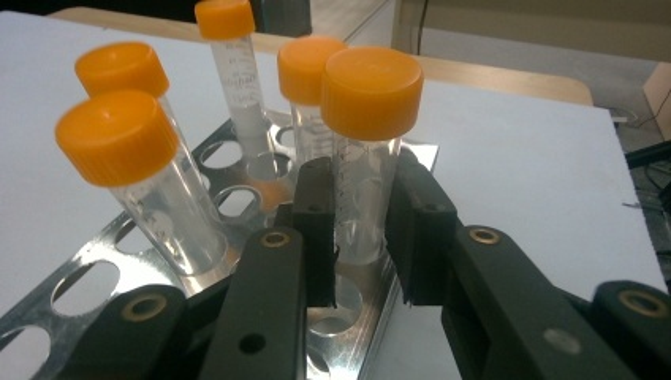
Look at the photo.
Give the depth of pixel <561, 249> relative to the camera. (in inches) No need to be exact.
Somewhere near 8 in.

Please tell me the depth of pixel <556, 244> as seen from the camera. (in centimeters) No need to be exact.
I'd say 21 cm.

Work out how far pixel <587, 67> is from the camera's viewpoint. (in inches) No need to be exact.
76 in or so.

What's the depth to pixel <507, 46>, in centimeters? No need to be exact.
Roughly 213 cm from the viewpoint.

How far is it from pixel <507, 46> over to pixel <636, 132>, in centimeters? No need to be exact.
approx 92 cm

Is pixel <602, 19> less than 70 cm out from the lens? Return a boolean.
False

